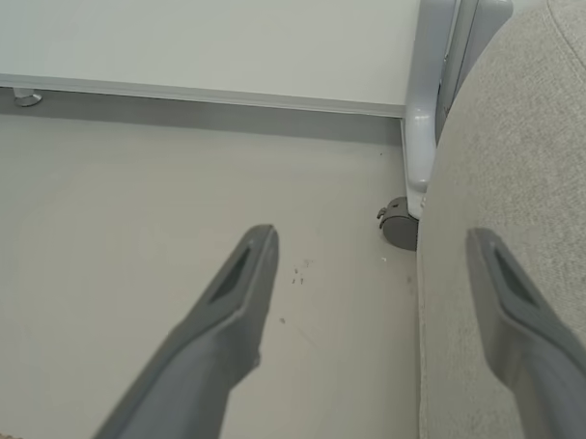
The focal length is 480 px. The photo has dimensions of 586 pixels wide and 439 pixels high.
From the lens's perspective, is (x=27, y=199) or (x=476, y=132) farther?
(x=27, y=199)

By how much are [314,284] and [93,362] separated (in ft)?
0.724

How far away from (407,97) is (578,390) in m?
0.580

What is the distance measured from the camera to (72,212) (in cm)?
60.6

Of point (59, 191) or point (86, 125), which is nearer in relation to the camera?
point (59, 191)

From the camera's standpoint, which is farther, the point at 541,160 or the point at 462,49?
the point at 462,49

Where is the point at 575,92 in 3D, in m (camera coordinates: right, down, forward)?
(0.125, -0.056, 0.194)

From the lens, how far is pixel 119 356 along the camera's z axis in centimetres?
47.0

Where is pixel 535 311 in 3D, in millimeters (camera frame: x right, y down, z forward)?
(43, 17, 81)

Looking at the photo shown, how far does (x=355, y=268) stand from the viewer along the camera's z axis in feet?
1.730

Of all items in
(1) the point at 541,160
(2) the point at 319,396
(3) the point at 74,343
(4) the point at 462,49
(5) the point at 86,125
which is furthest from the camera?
(5) the point at 86,125

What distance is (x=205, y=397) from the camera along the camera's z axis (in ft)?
0.245

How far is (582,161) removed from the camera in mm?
170

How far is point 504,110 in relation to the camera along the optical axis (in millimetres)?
237

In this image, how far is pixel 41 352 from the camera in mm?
478

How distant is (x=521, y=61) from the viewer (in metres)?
0.247

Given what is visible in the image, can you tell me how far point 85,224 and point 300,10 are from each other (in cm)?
36.0

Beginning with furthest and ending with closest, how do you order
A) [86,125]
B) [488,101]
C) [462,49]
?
[86,125] > [462,49] > [488,101]

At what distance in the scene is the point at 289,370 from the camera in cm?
45.0

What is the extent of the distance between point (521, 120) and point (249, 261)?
0.587ft

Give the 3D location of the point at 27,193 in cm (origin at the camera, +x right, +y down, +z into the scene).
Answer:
(-32.9, -3.3, 63.3)

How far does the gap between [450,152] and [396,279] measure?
0.757 feet

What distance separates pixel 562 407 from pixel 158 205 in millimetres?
584
